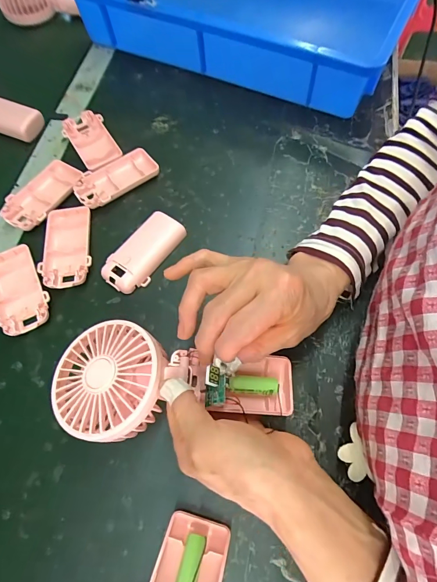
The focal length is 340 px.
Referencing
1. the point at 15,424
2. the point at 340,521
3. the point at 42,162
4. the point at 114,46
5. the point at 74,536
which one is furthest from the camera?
the point at 114,46

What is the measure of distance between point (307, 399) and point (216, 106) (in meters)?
0.391

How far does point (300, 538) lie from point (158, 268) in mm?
257

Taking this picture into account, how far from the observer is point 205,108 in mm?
458

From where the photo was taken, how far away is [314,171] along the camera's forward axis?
15.73 inches

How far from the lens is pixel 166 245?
364 mm

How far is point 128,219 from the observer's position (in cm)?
38.8

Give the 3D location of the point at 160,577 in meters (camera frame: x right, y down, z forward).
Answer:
(-0.039, 0.193, 0.230)

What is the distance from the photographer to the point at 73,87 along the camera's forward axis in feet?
1.587

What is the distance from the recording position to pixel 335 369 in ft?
1.012

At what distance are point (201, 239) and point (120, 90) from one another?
27.5cm

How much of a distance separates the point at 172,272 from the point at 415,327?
16.4 centimetres

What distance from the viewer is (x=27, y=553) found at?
264 millimetres

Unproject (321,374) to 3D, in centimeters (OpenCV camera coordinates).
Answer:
(9.2, 7.5, 30.7)

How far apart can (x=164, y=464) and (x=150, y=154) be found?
1.137 feet

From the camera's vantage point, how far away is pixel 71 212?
1.248 feet

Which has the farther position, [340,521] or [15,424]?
[15,424]

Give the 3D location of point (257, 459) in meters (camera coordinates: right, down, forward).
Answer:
(0.022, 0.096, 0.194)

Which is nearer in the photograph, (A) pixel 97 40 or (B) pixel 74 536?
(B) pixel 74 536

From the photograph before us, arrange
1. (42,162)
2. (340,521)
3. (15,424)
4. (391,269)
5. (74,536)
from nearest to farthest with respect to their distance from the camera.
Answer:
(340,521), (391,269), (74,536), (15,424), (42,162)

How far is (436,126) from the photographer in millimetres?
284

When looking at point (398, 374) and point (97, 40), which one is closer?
point (398, 374)

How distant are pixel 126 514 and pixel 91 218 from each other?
0.957 feet
